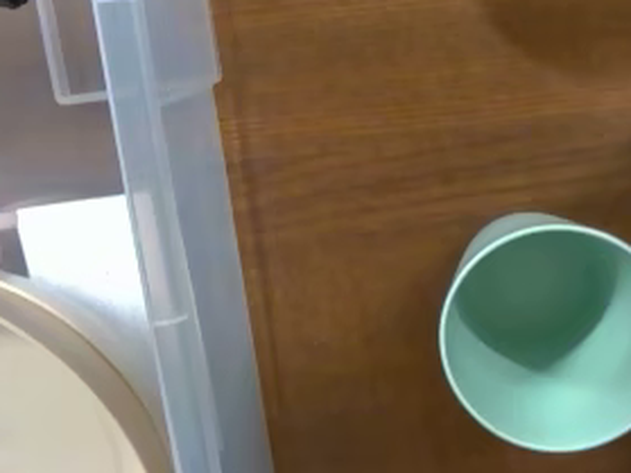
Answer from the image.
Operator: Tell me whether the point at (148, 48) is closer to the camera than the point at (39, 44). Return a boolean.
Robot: true
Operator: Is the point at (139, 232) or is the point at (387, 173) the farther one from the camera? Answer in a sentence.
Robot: Measured from the camera, the farther of the point at (139, 232) and the point at (387, 173) is the point at (387, 173).
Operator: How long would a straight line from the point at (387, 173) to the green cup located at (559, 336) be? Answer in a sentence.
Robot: The straight-line distance between the point at (387, 173) and the green cup located at (559, 336) is 10.1 cm.
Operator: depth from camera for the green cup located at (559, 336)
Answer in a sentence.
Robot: The green cup located at (559, 336) sits 30.4 cm from the camera.
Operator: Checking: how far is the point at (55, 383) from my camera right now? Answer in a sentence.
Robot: The estimated depth of the point at (55, 383) from the camera is 34.7 cm.
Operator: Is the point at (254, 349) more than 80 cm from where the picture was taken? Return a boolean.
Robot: false
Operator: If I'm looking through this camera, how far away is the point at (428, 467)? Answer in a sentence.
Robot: The photo places the point at (428, 467) at a depth of 34.0 cm.
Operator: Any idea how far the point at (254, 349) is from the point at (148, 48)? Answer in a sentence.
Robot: The segment joining the point at (254, 349) and the point at (148, 48) has a length of 18.2 cm.
